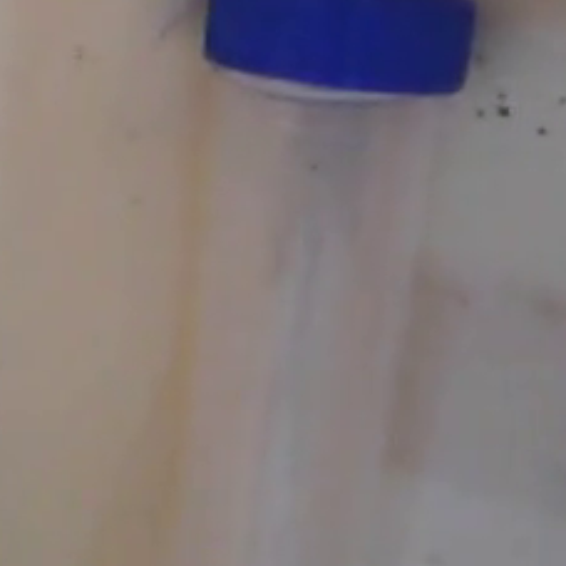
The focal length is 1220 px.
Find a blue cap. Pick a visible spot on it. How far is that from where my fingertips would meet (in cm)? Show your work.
Where the fingertips would meet: pixel (291, 446), depth ≈ 12.0 cm
Blue cap: pixel (338, 28), depth ≈ 14.4 cm
Ahead = object depth − fingertip depth = 14.4 − 12.0 = 2.4 cm
Right of the fingertips ≈ 0.5 cm
Down from the fingertips ≈ -4.3 cm
Total distance = √(ahead² + right² + down²) = √(2.4² + 0.5² + (-4.3)²) = 4.9 cm
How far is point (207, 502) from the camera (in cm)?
19.1
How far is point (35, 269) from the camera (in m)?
0.14
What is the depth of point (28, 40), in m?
0.13
